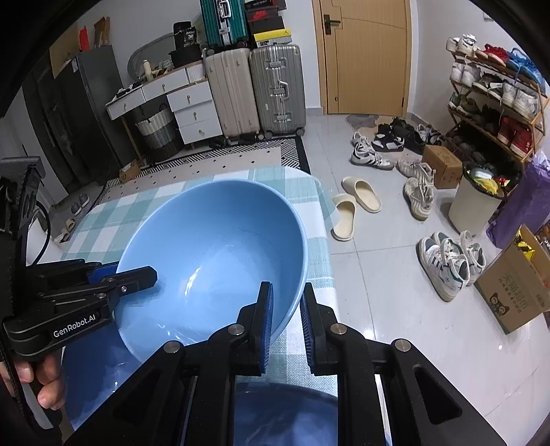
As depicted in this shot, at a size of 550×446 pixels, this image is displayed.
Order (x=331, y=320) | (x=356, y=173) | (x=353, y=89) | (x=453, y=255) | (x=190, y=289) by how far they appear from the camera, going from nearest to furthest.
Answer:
(x=331, y=320)
(x=190, y=289)
(x=453, y=255)
(x=356, y=173)
(x=353, y=89)

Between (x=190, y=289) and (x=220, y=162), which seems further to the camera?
(x=220, y=162)

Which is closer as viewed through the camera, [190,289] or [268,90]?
[190,289]

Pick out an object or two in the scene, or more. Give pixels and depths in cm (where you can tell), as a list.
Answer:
- cardboard box (516, 292)
- bowl (213, 240): 22.6 cm
- white bin (473, 203)

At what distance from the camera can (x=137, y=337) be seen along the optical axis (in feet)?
0.40

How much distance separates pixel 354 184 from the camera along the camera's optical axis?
1074 millimetres

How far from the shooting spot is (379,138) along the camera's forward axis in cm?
144.4

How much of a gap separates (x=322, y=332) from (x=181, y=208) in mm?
193

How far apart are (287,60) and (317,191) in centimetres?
142.9

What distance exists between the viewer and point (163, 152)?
1688 mm

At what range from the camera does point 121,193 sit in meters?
1.54

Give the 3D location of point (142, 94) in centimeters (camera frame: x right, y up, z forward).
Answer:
(-124.4, 123.5, 119.3)

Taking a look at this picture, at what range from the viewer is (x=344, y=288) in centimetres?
78.6

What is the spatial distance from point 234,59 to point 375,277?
5.577 ft

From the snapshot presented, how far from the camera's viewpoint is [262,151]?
5.066 ft

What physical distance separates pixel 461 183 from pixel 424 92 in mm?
1784

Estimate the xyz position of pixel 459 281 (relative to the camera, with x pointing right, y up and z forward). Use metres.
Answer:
(0.658, -0.172, 0.578)

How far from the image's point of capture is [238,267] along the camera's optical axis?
21.6 cm
